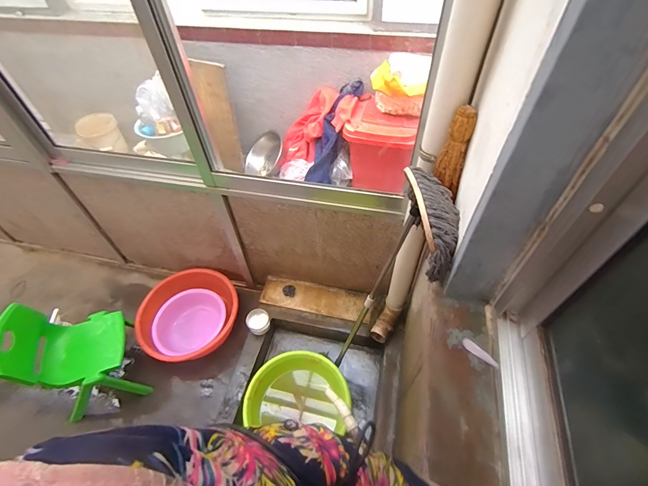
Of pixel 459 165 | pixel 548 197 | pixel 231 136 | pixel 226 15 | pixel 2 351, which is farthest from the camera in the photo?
pixel 231 136

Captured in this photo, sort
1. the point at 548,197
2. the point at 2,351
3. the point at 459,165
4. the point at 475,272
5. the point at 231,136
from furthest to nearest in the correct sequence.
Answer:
the point at 231,136, the point at 2,351, the point at 459,165, the point at 475,272, the point at 548,197

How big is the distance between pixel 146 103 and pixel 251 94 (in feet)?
1.957

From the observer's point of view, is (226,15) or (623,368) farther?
(226,15)

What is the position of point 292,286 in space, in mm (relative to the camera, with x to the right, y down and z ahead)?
(-152, 208, 1629)

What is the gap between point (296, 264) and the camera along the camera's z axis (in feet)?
5.140

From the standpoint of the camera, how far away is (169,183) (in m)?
1.345

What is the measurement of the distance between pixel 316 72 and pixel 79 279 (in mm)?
1745

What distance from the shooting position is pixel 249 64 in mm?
1964

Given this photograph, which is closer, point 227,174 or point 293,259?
point 227,174

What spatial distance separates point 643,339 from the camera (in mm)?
1460

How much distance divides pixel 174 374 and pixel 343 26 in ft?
6.326

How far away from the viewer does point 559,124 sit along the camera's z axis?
0.424m

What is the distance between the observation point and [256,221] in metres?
1.399

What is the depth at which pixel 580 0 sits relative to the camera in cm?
33.6

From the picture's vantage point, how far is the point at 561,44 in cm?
36.6

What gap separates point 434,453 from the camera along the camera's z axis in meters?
0.615

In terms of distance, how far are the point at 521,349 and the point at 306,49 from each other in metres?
1.807

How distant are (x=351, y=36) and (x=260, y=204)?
1085 mm

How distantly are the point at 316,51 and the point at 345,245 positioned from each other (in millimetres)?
1179

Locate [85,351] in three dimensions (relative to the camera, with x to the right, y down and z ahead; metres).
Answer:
(-0.960, 0.435, 1.359)

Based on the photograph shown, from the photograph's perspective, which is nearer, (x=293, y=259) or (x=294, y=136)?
(x=293, y=259)

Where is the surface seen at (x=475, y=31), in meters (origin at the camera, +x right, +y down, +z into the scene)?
(0.277, -0.386, 0.616)
